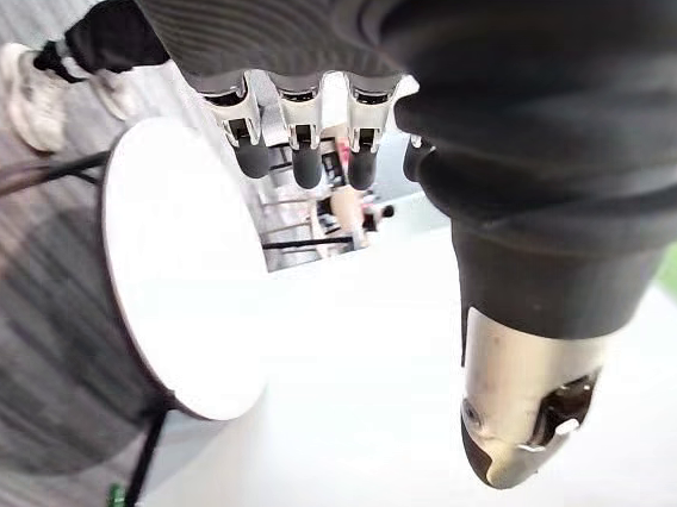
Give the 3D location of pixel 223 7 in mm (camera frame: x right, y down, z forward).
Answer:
(-21, -46, 70)

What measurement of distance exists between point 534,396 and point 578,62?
0.347 ft

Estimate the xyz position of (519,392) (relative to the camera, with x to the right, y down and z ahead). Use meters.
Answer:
(0.059, 0.045, 0.114)

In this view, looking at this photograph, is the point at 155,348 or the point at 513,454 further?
the point at 155,348

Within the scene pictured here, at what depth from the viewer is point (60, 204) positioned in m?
0.837

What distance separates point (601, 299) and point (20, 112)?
1066mm

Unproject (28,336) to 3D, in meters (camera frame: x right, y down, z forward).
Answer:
(-0.587, 0.157, 0.688)

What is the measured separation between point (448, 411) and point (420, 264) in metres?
0.459

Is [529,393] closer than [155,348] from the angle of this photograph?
Yes

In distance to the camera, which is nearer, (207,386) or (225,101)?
(225,101)

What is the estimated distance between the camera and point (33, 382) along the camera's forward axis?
2.221 feet

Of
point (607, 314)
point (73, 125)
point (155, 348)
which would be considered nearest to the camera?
point (607, 314)

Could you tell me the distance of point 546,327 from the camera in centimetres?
7.1

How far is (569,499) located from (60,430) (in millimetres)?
920

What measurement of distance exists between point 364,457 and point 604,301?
67.0 cm

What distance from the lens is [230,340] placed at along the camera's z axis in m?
0.742

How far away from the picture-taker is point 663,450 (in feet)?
1.837

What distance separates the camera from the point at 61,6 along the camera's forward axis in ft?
3.364

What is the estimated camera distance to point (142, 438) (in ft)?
2.864

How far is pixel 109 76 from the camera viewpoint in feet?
3.759

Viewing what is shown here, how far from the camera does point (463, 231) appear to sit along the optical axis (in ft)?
0.210

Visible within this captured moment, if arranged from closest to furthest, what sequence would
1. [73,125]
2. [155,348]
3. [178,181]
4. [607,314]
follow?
[607,314], [155,348], [178,181], [73,125]

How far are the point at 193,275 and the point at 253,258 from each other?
314mm
